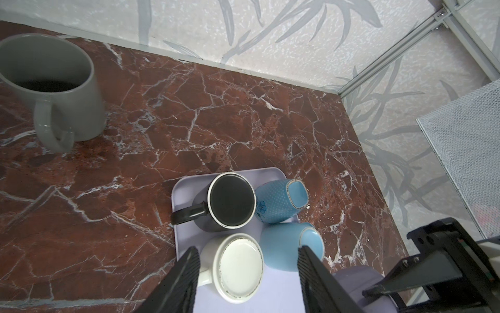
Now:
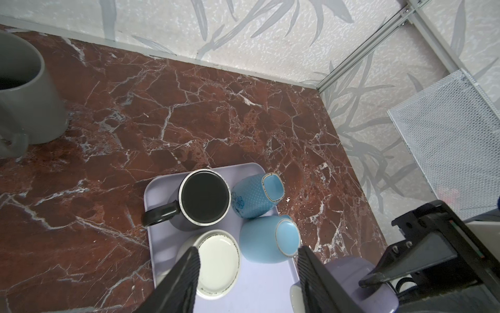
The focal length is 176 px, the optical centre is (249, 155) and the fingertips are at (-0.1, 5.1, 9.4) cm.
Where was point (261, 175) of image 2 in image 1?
[284, 181]
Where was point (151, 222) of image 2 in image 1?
[180, 221]
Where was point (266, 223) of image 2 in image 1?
[288, 230]
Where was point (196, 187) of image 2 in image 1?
[224, 190]
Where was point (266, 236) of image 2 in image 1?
[289, 243]
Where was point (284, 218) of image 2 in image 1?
[308, 226]
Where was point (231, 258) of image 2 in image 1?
[255, 263]
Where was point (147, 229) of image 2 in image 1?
[174, 228]
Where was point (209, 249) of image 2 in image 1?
[234, 253]
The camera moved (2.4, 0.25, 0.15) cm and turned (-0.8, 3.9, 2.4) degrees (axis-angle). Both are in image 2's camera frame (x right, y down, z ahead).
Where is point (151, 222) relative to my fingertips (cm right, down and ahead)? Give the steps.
Match in image 1: (180, 221)
Lens distortion: small
Corrected for the turn = (180, 221) rotated by (0.8, -3.9, -2.4) degrees = (169, 223)
Parallax in x = 169 - 151 = 18 px
Pixels from centre = 169 - 249 = -80 px
Depth = (focal length * move right - pixels from centre * move ahead) / parallax = (176 * 2.4 - (-80) * 0.15) / 18 = (422.4 - (-12)) / 18 = 434.4 / 18 = 24.1 cm
Right of the camera: about -13.4 cm
Down from the camera: about 8.6 cm
Offset = (right, down, depth) - fingertips = (-13.4, 8.6, 24.1) - (-0.1, 5.1, 9.4) = (-13.3, 3.5, 14.7) cm
Between the fingers? no
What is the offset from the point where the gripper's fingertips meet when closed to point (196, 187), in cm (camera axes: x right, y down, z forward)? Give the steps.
Match in image 1: (224, 190)
Lens distortion: small
Corrected for the turn = (224, 190) rotated by (0.8, -3.9, -2.4) degrees = (213, 189)
Parallax in x = 213 - 196 = 17 px
Pixels from centre = 213 - 249 = -36 px
Depth = (focal length * move right - pixels from centre * move ahead) / parallax = (176 * 2.4 - (-36) * 0.15) / 17 = (422.4 - (-5.4)) / 17 = 427.8 / 17 = 25.2 cm
Right of the camera: about -7.5 cm
Down from the camera: about 4.2 cm
Offset = (right, down, depth) - fingertips = (-7.5, 4.2, 25.2) - (-0.1, 5.1, 9.4) = (-7.4, -0.9, 15.8) cm
Between the fingers? no
